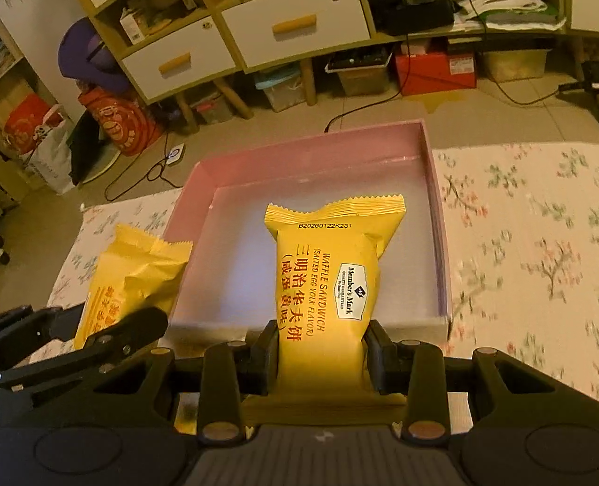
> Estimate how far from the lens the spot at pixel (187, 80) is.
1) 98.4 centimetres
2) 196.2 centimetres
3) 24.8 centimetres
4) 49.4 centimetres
1)
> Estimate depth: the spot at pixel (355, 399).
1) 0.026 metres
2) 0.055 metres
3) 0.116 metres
3)
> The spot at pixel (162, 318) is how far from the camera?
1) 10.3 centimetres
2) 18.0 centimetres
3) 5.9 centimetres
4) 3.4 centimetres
2)
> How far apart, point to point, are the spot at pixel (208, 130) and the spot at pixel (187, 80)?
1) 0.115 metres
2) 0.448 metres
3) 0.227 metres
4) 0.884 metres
3)
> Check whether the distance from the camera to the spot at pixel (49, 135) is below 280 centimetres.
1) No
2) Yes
2)
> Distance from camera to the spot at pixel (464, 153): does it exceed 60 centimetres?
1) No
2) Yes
1)
